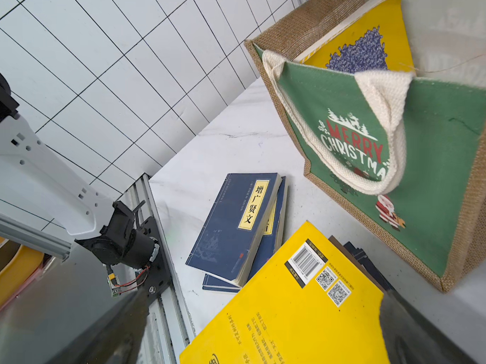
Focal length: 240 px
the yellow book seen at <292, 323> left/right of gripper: right
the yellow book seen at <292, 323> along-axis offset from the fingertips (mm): 81
